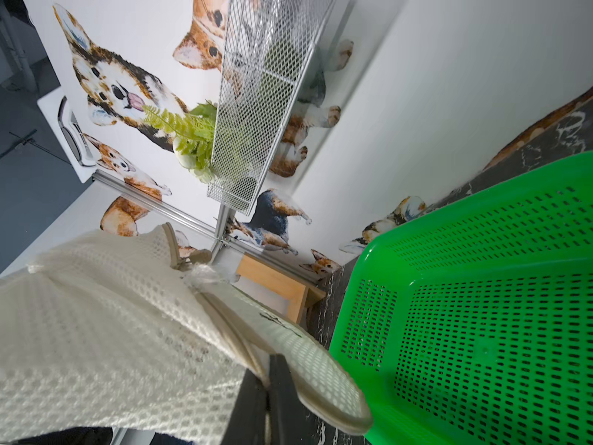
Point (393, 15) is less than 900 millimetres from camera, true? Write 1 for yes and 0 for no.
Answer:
1
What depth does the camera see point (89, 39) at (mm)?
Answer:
Estimated at 495 millimetres.
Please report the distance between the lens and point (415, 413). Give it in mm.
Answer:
It's about 352 millimetres away.
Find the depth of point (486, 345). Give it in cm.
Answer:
32.0 centimetres or so.
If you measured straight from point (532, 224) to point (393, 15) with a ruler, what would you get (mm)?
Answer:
302 millimetres
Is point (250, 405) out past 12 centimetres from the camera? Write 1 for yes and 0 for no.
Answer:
0
